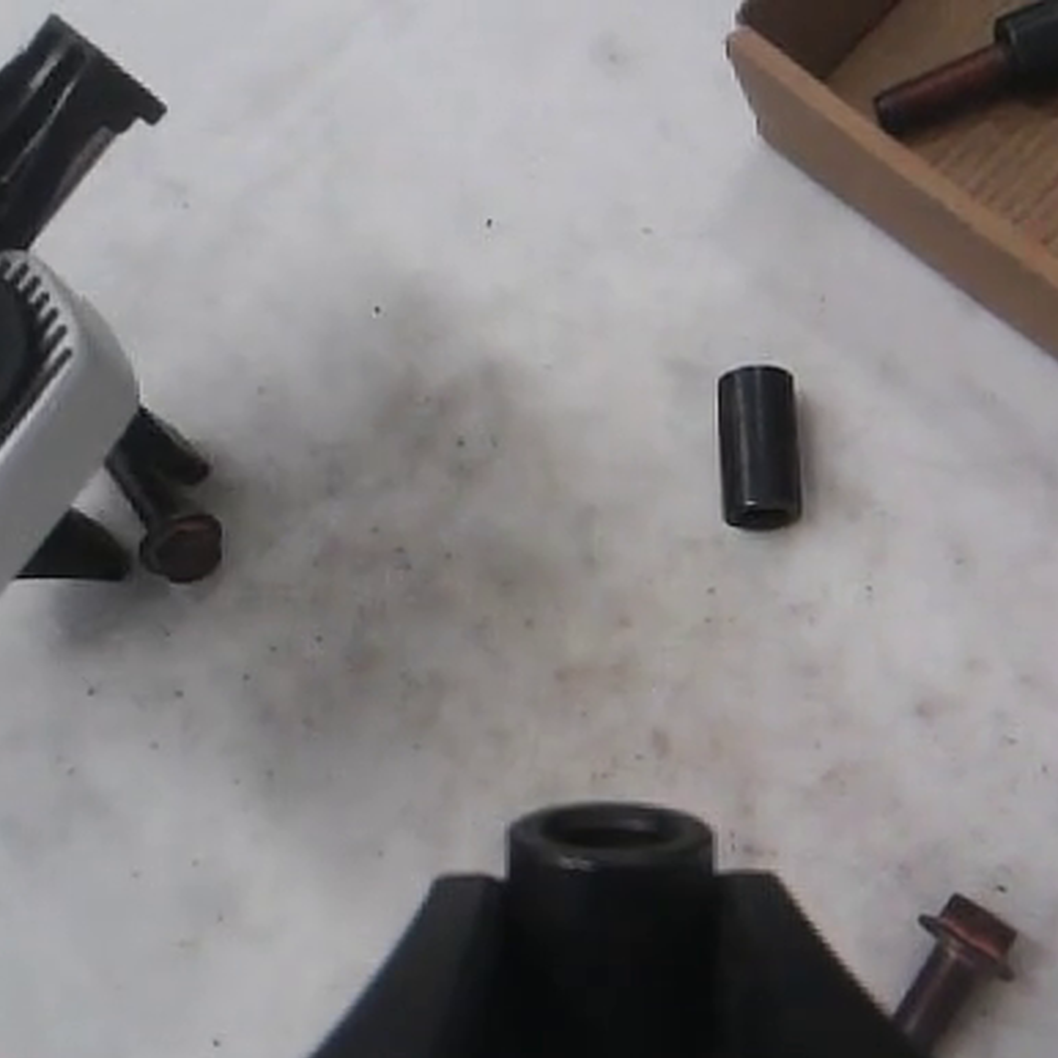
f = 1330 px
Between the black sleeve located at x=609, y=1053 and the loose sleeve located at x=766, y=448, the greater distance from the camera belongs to the loose sleeve.
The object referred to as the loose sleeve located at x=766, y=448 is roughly 1.4 inches long.
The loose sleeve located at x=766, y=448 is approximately 0.7 inches in width.
